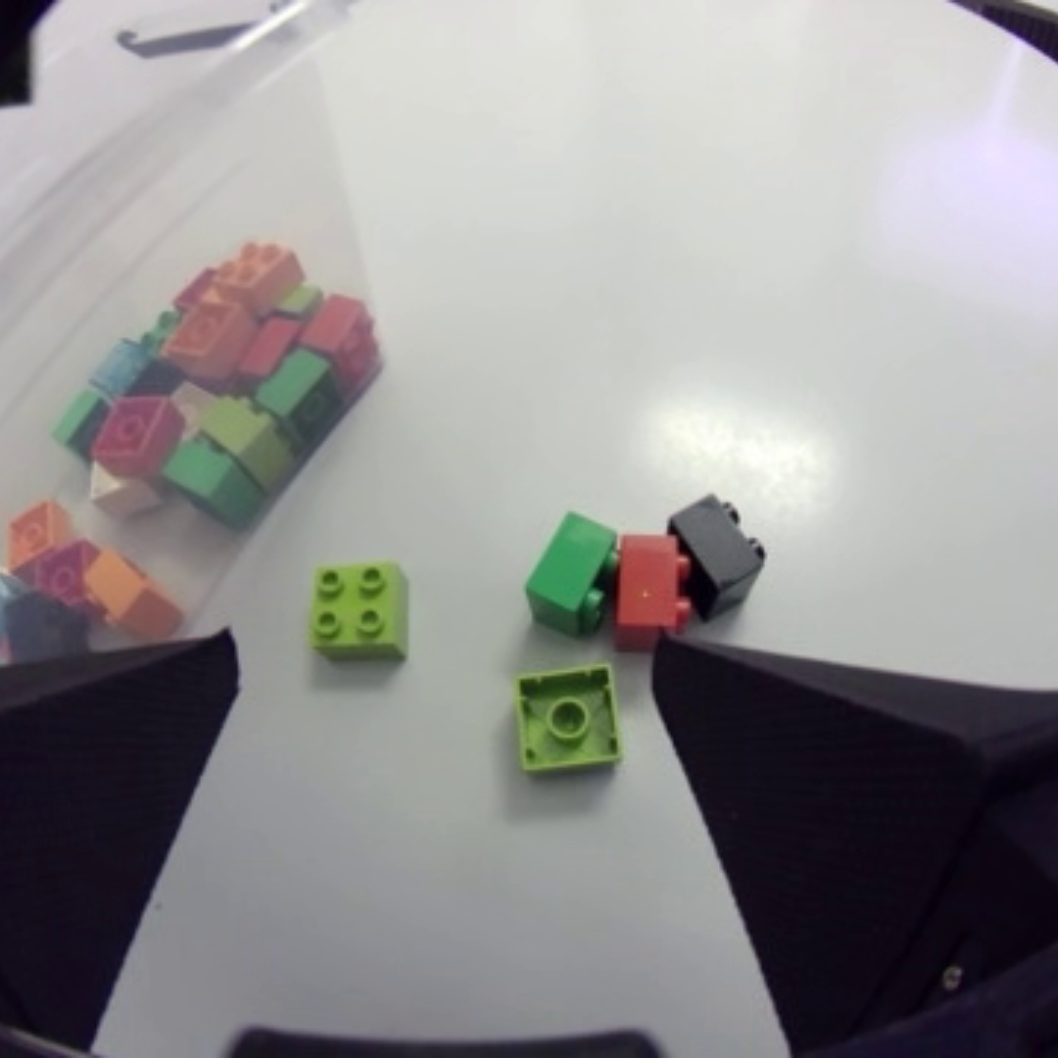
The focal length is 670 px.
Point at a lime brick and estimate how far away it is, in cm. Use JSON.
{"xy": [360, 612], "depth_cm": 23.0}
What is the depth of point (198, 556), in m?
0.253
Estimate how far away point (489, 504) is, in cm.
26.7
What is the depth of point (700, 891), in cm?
17.6
